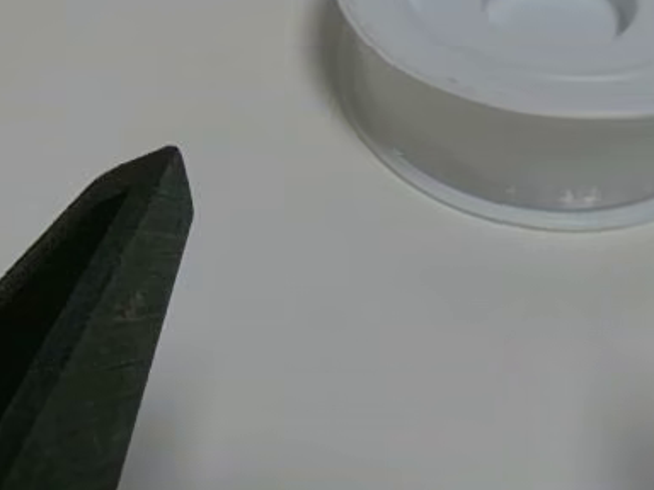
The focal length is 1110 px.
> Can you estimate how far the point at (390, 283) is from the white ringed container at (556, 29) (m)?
0.077
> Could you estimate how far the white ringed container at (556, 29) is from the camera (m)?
0.264
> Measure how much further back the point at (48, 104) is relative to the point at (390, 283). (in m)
0.036
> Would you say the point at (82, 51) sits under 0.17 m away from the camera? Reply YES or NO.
NO.
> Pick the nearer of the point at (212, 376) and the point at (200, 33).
point at (212, 376)
